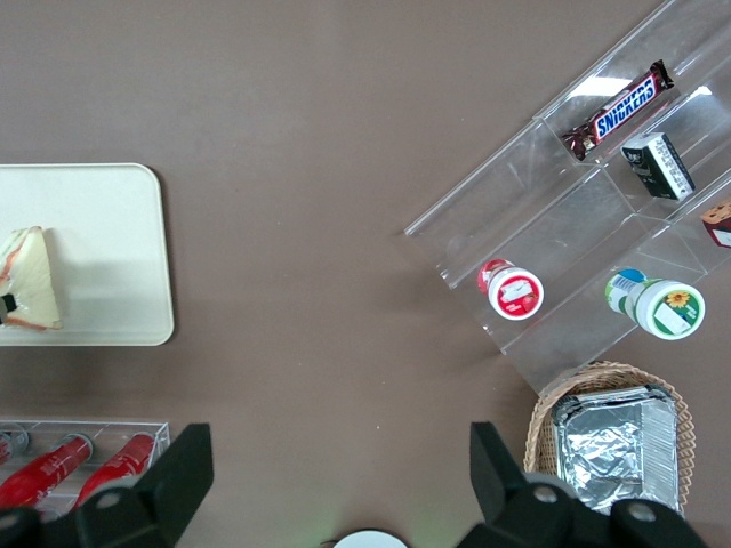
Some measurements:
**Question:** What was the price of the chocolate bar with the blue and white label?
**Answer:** Can't tell from the photo.

**Question:** Give the depth of the spot at (x=419, y=488) relative to the camera. In m, please. Tell me briefly.
**Answer:** It's about 0.680 metres away.

**Question:** Estimate the distance between the camera and the tray at pixel (x=109, y=228). In m, please. Tell me briefly.
**Answer:** That's 0.604 metres.

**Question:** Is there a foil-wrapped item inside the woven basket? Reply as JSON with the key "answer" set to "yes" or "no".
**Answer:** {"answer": "yes"}

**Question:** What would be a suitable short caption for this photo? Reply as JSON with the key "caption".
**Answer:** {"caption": "Snacks, bottles and containers laid out on a brown surface, seen from above"}

